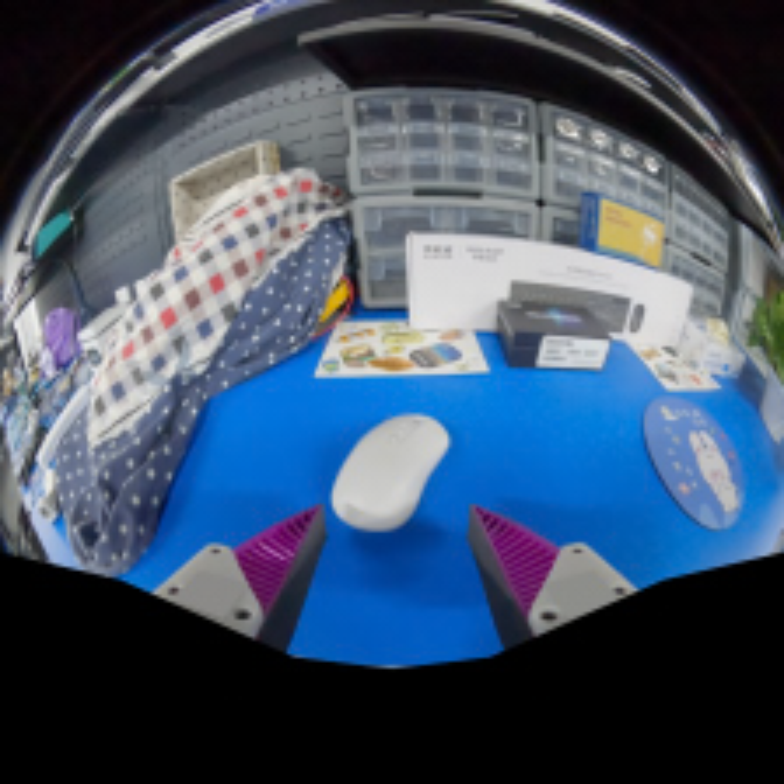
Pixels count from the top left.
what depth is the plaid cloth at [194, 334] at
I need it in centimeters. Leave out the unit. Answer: 29.6
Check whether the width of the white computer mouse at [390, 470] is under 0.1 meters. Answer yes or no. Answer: yes
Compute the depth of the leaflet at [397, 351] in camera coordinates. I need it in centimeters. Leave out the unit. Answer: 39.8
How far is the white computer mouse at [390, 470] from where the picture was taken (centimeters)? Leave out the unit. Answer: 21.7
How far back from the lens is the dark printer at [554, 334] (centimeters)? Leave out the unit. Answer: 32.2
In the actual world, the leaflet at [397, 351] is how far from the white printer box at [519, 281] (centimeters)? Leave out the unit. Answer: 19.6
